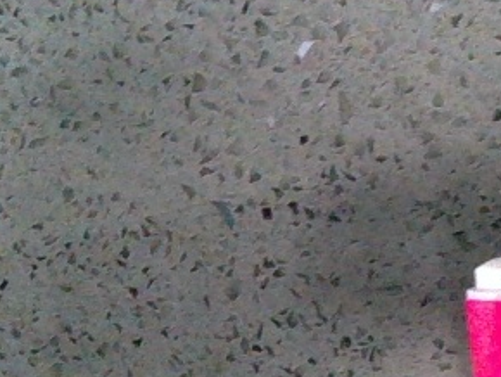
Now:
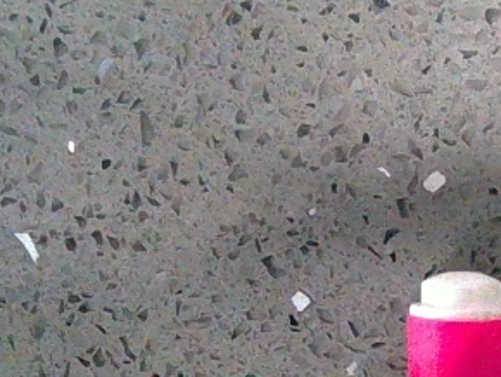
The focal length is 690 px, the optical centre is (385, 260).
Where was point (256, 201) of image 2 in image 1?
[450, 179]
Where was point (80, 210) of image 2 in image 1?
[277, 182]
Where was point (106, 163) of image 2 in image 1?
[304, 139]
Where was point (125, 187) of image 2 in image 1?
[321, 162]
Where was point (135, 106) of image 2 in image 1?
[334, 86]
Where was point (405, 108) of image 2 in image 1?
out of view
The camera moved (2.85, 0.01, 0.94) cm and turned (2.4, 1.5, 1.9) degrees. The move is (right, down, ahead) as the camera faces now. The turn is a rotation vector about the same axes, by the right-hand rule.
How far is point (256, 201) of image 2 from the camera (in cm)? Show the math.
In image 1: (450, 179)
Lens distortion: small
With the camera's turn undone = (450, 179) rotated by (-2.4, -1.5, -1.9) degrees = (429, 207)
Disparity in x = 429 − 256 = 173 px
Pixels from centre = 429 − 385 = 44 px
Depth = (focal length × move right − pixels from centre × move ahead) ÷ disparity = (690 × 2.85 − 44 × 0.94) ÷ 173 = (1966.5 − 41.36) ÷ 173 = 1925.14 ÷ 173 = 11.1 cm
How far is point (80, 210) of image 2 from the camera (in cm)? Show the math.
In image 1: (277, 182)
Lens distortion: small
With the camera's turn undone = (277, 182) rotated by (-2.4, -1.5, -1.9) degrees = (257, 215)
Disparity in x = 257 − 80 = 177 px
Pixels from centre = 257 − 385 = -128 px
Depth = (focal length × move right − pixels from centre × move ahead) ÷ disparity = (690 × 2.85 − (-128) × 0.94) ÷ 177 = (1966.5 − (-120.32)) ÷ 177 = 2086.82 ÷ 177 = 11.8 cm
